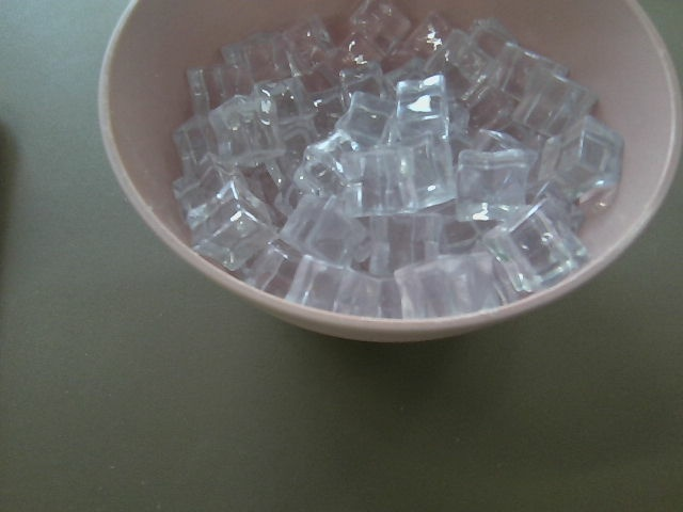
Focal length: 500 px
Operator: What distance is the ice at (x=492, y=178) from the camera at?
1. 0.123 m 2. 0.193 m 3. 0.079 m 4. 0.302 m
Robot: 2
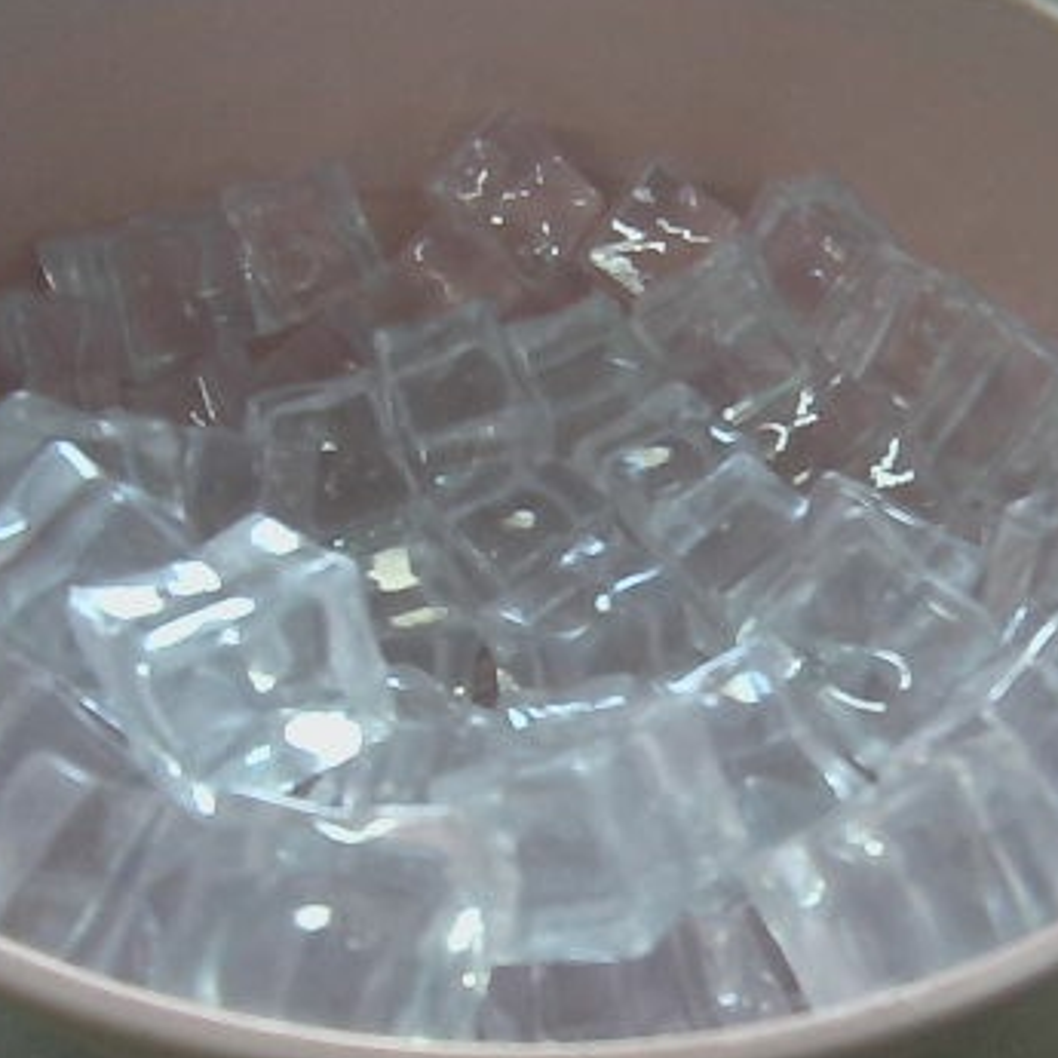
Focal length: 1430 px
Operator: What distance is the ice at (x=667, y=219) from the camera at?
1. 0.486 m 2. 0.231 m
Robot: 2
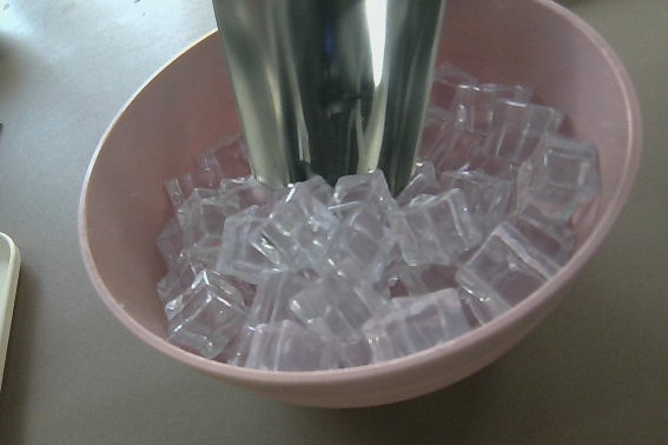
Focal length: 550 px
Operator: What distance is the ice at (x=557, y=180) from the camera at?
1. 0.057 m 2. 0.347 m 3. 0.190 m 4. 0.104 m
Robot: 3
